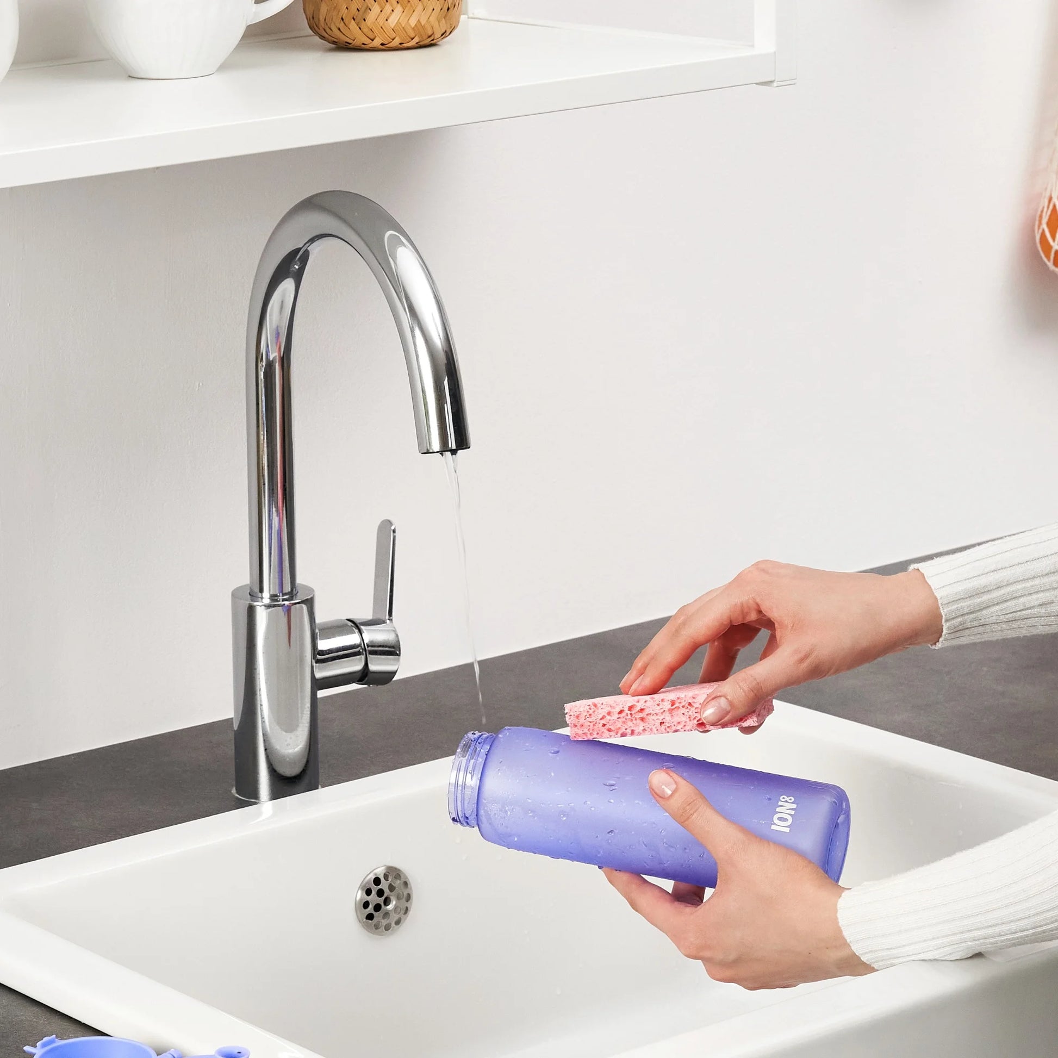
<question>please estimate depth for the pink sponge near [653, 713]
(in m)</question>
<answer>1.2 meters</answer>
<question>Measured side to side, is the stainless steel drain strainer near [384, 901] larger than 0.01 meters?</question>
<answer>Yes</answer>
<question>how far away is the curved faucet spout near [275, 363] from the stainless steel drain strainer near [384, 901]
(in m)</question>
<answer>0.3 meters</answer>
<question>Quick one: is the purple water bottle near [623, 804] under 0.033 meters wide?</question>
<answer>No</answer>
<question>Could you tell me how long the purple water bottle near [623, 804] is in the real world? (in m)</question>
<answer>0.2 meters</answer>
